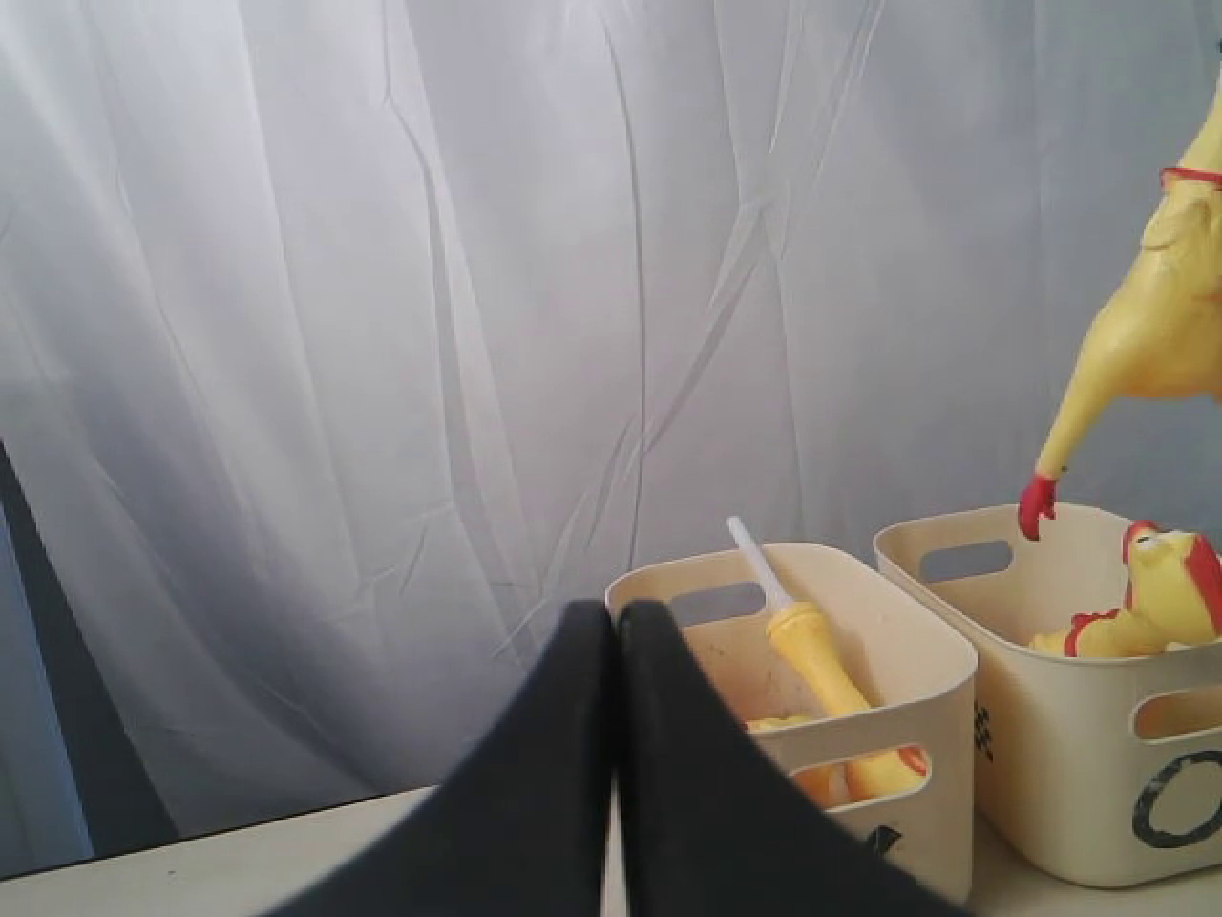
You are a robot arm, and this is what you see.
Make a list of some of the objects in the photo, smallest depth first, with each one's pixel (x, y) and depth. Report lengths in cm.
1. yellow rubber chicken: [1175, 577]; 49.1 cm
2. beige plastic bin: [1064, 772]; 52.2 cm
3. beige plastic bin: [921, 671]; 56.9 cm
4. yellow toy with white handle: [799, 631]; 63.2 cm
5. white plastic curtain: [346, 348]; 80.4 cm

